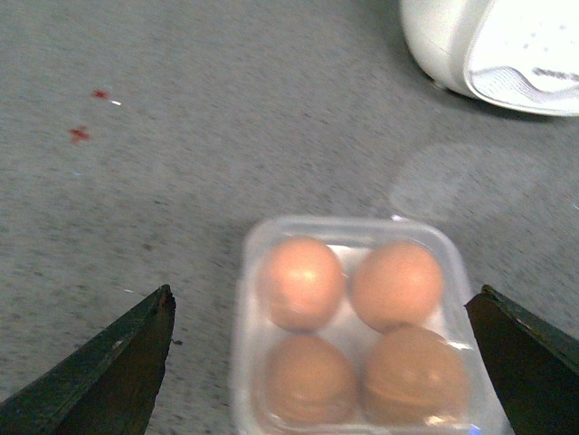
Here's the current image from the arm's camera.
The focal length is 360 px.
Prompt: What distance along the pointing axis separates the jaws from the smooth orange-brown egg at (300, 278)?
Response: 3.8cm

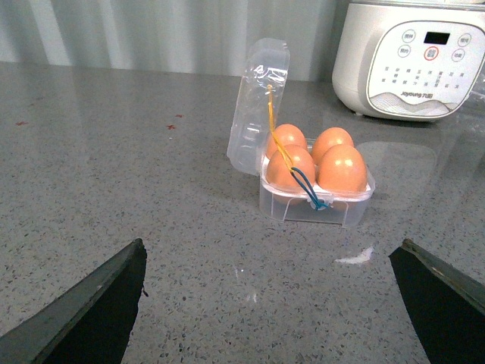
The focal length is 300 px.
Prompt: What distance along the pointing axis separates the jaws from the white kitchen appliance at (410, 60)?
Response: 38.0cm

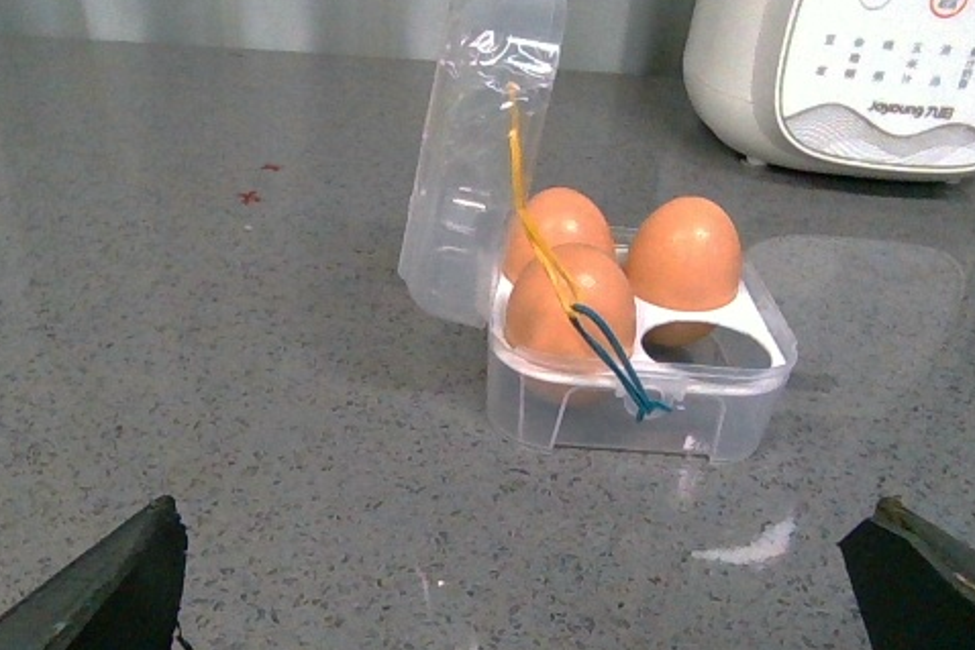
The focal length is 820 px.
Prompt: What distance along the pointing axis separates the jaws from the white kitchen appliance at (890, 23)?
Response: 38.0cm

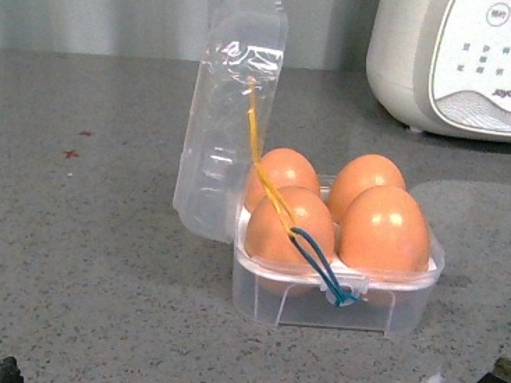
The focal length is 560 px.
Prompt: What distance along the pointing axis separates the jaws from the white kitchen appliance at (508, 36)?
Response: 38.0cm

